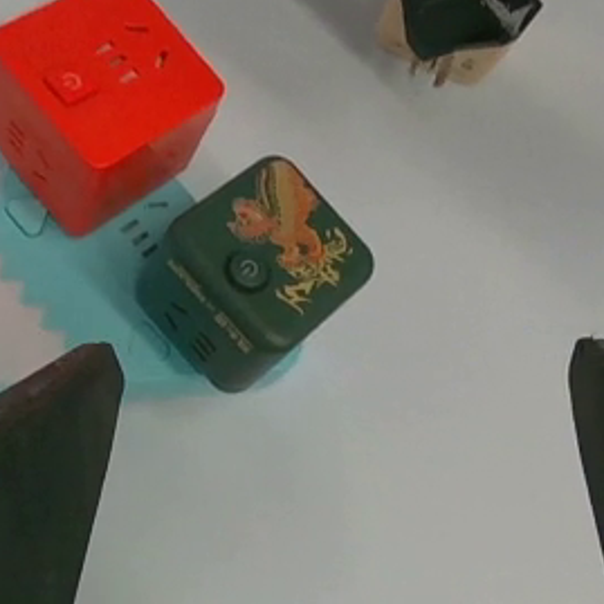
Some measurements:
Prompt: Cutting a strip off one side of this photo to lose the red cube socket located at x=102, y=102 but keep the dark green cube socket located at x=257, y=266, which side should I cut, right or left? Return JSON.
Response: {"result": "left"}

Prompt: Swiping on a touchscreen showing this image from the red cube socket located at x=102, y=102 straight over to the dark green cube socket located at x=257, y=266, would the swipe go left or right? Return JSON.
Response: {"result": "right"}

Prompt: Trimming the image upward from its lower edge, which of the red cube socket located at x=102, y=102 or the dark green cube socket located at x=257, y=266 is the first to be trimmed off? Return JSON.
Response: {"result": "the dark green cube socket"}

